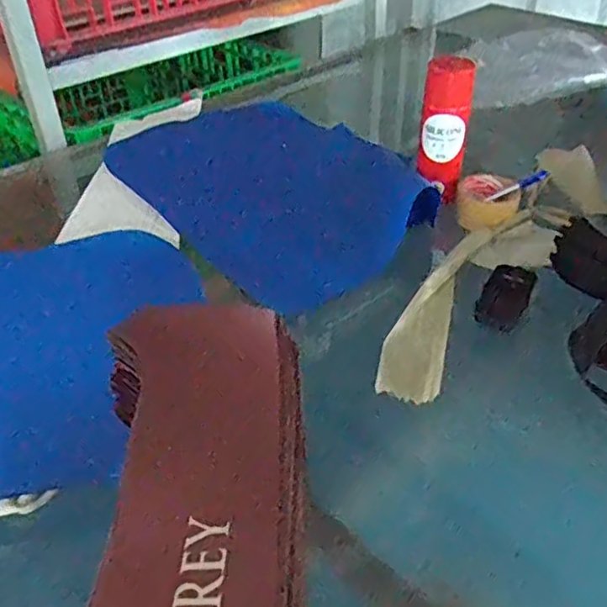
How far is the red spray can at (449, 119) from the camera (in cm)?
89.6
